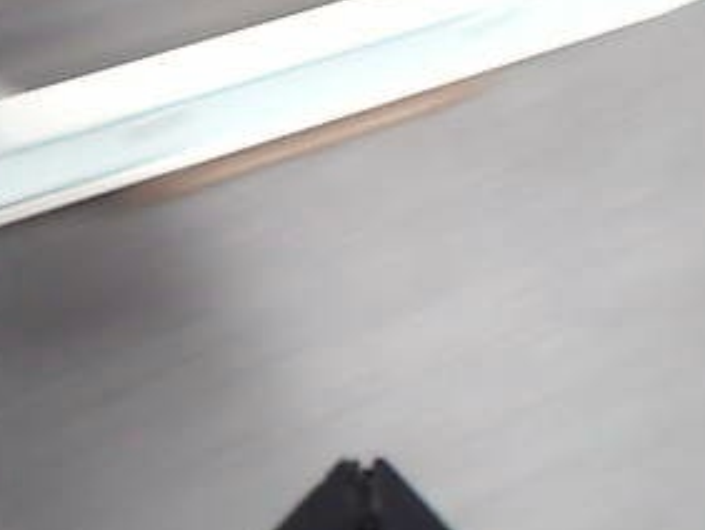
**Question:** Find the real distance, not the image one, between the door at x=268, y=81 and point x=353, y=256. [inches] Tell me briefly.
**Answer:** The actual distance between the door at x=268, y=81 and point x=353, y=256 is close to 2.8 in.

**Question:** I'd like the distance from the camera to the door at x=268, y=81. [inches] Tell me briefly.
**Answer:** The camera sees the door at x=268, y=81 at a depth of 14.9 in.

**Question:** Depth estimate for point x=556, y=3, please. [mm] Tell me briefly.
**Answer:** In this image, the depth of point x=556, y=3 is roughly 410 mm.

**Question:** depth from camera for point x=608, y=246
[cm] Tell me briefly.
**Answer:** The camera sees point x=608, y=246 at a depth of 42.8 cm.

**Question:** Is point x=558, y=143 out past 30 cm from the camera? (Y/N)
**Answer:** Y

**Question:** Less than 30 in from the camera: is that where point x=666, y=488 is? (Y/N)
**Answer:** Y

